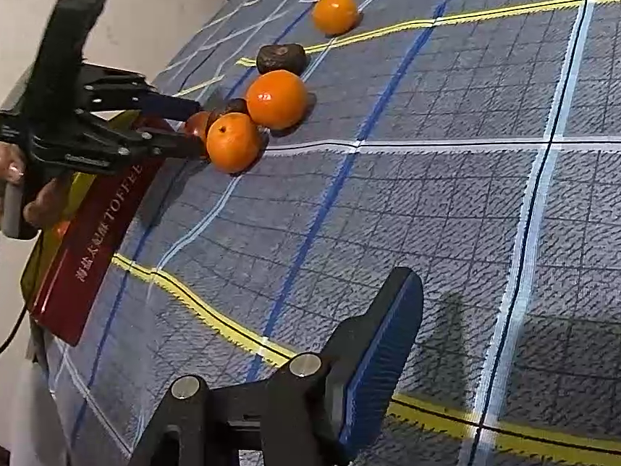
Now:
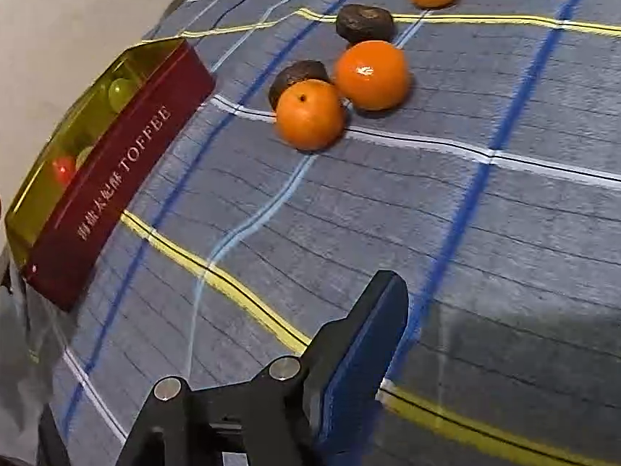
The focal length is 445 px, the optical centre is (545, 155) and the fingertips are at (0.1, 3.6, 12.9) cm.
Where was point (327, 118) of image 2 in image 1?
[241, 142]
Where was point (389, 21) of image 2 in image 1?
[300, 53]
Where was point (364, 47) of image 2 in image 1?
[264, 78]
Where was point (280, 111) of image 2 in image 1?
[208, 144]
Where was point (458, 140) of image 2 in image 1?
[335, 138]
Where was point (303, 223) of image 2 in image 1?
[227, 229]
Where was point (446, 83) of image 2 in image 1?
[336, 95]
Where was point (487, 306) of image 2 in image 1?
[334, 267]
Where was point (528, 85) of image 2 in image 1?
[396, 81]
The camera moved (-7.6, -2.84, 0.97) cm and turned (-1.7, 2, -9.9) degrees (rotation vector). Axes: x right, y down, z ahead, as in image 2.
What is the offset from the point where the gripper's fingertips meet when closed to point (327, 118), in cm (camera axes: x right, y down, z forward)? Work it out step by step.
Match in image 1: (241, 142)
Lens distortion: too large to triangulate
Depth: about 20.5 cm
Right of the camera: about -11.0 cm
Down from the camera: about -1.9 cm
From the fingertips = (right, down, depth) - fingertips = (-11.0, -1.9, 20.5) - (0.1, 3.6, 12.9) = (-11.1, -5.5, 7.6) cm
Between the fingers? no
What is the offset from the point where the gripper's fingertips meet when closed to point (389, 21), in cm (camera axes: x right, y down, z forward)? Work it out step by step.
Match in image 1: (300, 53)
Lens distortion: too large to triangulate
Depth: about 27.4 cm
Right of the camera: about -10.4 cm
Down from the camera: about -9.0 cm
From the fingertips = (right, down, depth) - fingertips = (-10.4, -9.0, 27.4) - (0.1, 3.6, 12.9) = (-10.5, -12.6, 14.5) cm
Between the fingers? no
